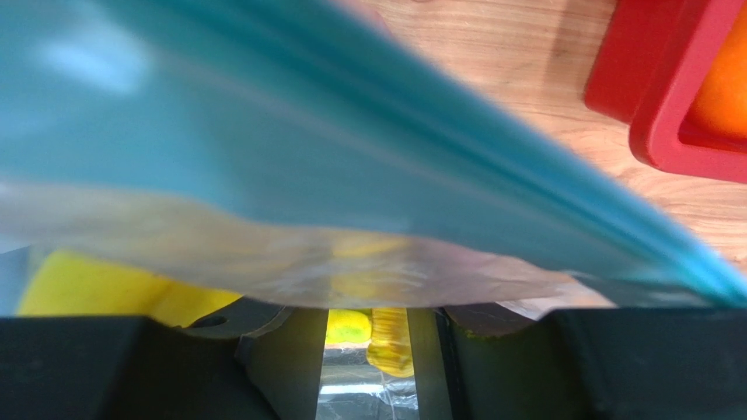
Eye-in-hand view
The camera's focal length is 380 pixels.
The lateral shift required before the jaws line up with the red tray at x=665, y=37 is 136 millimeters to the right.
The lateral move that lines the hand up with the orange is 177 millimeters to the right.
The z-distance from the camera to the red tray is 170 millimeters.
